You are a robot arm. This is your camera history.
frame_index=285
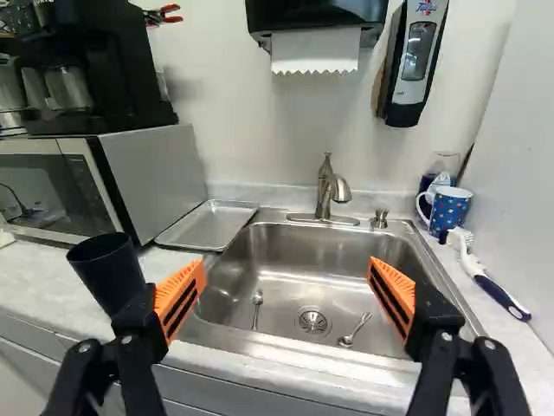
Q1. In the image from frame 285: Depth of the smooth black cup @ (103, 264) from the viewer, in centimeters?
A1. Its depth is about 32.2 centimetres.

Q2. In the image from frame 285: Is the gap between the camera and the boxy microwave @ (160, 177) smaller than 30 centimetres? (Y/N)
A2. N

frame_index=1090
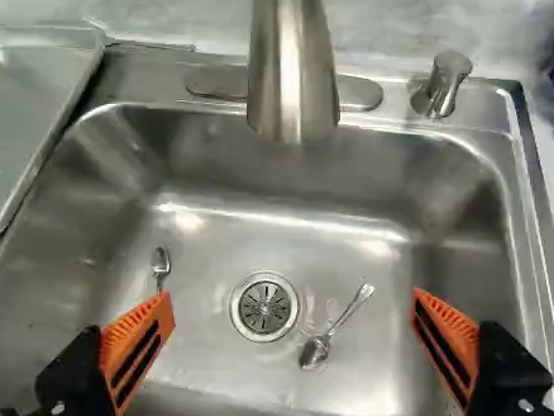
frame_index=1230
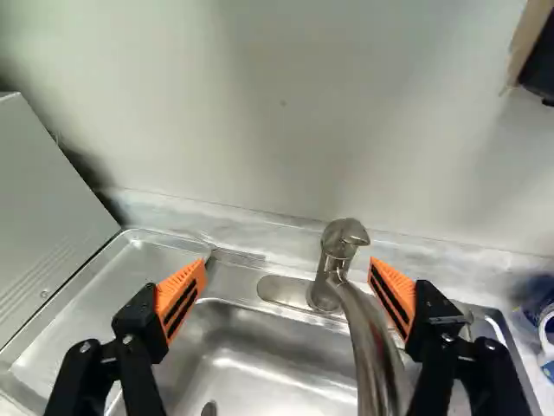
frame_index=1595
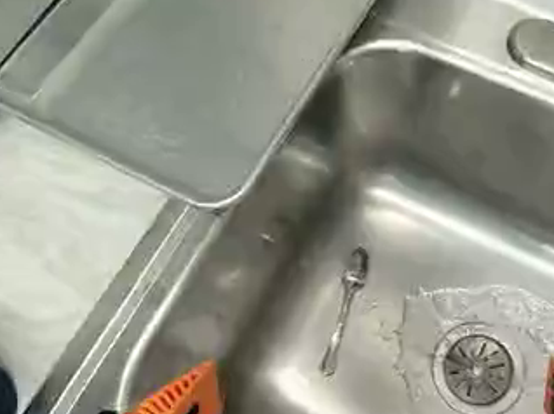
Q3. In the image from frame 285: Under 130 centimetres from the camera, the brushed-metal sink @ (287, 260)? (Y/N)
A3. Y

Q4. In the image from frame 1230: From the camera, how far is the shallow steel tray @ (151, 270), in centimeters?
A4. The shallow steel tray @ (151, 270) sits about 43.3 centimetres away.

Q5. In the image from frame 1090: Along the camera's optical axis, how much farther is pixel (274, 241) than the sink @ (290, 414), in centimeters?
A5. Estimated 12.1 centimetres.

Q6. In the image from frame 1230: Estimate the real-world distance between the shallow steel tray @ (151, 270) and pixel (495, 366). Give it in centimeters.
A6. Straight line: 51.0 centimetres.

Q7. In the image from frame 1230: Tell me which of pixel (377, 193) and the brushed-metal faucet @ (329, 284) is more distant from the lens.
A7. Pixel (377, 193) is deeper.

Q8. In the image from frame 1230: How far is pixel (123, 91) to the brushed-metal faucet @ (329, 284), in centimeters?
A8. Roughly 42.0 centimetres.

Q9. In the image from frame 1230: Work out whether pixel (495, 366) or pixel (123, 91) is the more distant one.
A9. The farther one is pixel (123, 91).

